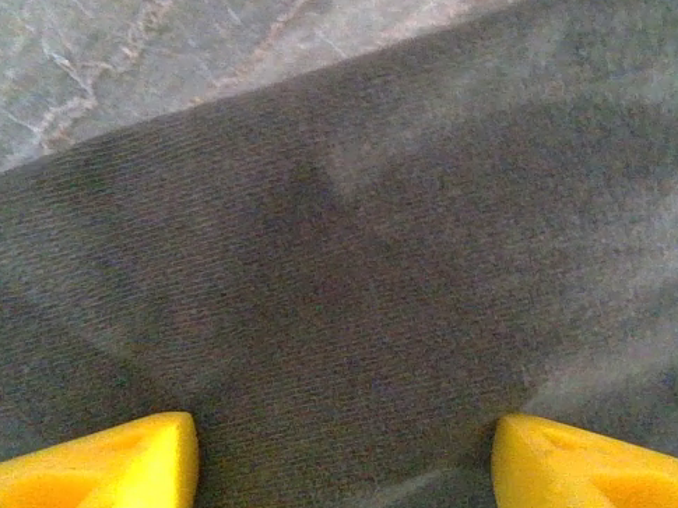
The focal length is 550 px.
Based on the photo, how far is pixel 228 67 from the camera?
0.287ft

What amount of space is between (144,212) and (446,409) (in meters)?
0.059

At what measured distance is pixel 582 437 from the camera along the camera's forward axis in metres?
0.080

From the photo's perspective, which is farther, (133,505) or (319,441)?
(319,441)

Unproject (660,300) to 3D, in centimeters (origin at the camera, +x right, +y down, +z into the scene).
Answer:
(5.3, 0.8, 8.9)

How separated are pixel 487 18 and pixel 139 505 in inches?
3.45

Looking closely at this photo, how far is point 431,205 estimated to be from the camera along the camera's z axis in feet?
0.291

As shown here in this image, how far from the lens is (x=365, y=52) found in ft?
0.287

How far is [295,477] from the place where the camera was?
0.092 metres

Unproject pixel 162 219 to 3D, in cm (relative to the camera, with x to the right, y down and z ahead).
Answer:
(-2.9, -0.6, 8.9)

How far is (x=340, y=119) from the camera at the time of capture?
0.286 ft

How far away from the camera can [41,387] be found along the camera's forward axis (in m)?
0.091

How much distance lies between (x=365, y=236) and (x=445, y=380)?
2.7cm

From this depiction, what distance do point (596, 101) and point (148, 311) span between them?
80 millimetres

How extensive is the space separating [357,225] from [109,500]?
0.051 metres

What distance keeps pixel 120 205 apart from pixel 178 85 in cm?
2.2

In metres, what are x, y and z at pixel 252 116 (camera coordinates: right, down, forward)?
(-0.014, -0.022, 0.088)

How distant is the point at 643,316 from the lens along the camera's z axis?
89 millimetres

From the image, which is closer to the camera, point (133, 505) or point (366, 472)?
point (133, 505)

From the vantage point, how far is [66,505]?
73 mm
